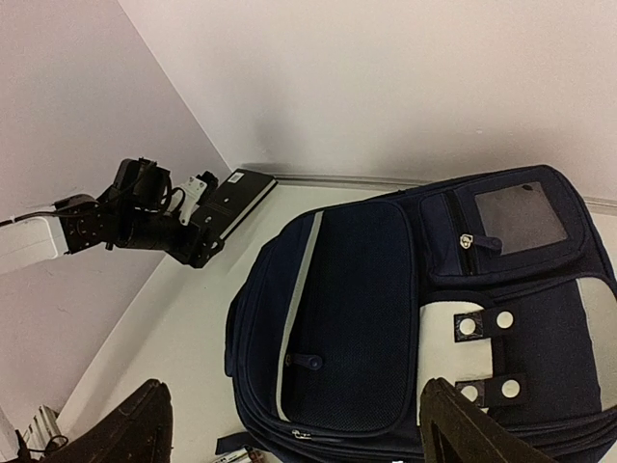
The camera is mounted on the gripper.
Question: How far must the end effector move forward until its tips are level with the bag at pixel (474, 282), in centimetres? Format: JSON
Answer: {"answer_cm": 15.7}

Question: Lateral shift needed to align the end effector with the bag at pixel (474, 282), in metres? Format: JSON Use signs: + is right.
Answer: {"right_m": 0.152}

